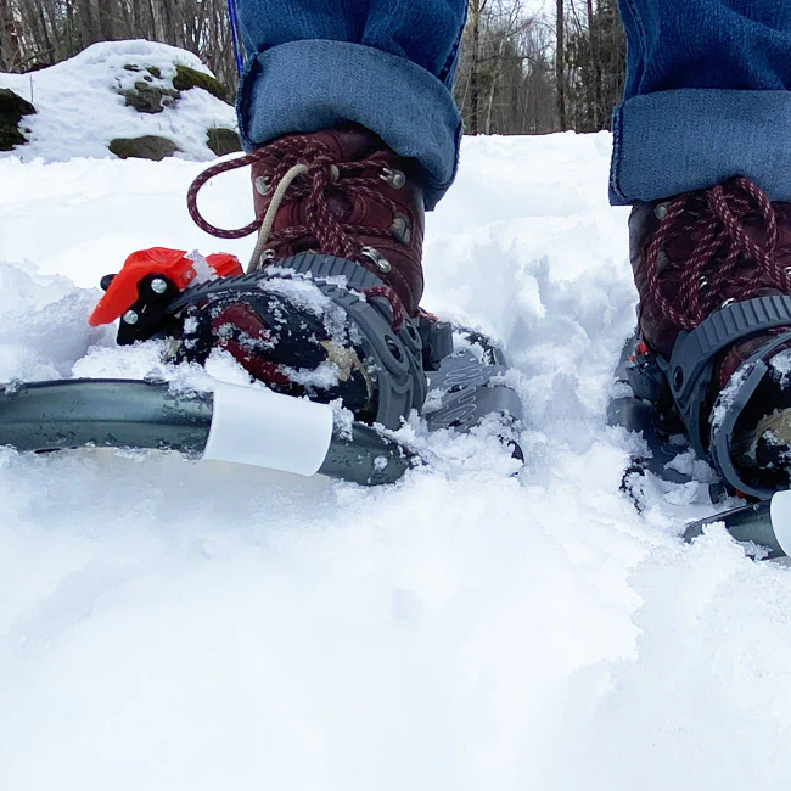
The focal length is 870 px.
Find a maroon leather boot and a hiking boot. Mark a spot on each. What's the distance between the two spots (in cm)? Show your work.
Maroon leather boot: at (349, 250), depth ≈ 54.8 cm
Hiking boot: at (766, 297), depth ≈ 51.8 cm
Offset in the image plane ≈ 25.5 cm
Depth offset = 54.8 - 51.8 = 3.0 cm
Straight-line distance = sqrt(offset in the image plane^2 + depth offset^2) = sqrt(25.5^2 + 3.0^2) = 25.7 cm
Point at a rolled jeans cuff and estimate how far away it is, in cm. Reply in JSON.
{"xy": [734, 146], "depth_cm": 57.9}
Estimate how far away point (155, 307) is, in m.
0.465
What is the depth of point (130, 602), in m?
0.320
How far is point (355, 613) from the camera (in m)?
0.331
